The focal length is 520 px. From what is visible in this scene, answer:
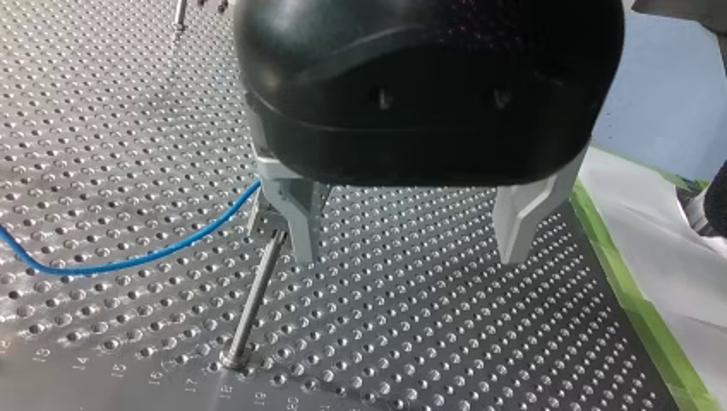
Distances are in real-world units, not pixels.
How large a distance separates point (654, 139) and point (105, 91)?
3.330ft

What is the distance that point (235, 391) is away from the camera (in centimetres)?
30.9

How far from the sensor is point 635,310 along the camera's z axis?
0.538 m

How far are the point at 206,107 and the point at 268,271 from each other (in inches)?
12.92

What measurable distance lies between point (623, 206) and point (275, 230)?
0.692 metres

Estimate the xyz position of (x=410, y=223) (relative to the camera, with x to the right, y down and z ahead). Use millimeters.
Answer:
(43, 7, 521)

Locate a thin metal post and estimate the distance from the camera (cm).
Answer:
(256, 300), 29.5 cm

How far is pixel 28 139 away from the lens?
41.2cm

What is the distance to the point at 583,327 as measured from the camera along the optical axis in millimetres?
483

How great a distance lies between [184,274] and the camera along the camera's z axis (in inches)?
14.33

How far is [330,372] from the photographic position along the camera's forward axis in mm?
345

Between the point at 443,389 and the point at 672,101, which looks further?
the point at 672,101

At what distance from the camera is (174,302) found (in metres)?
0.343

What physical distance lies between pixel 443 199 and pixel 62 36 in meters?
0.443

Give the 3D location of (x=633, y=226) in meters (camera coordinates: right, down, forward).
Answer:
(0.380, 0.014, 0.749)

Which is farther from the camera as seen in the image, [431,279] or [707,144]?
[707,144]

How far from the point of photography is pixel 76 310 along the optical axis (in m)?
0.313

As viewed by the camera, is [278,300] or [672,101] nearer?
[278,300]
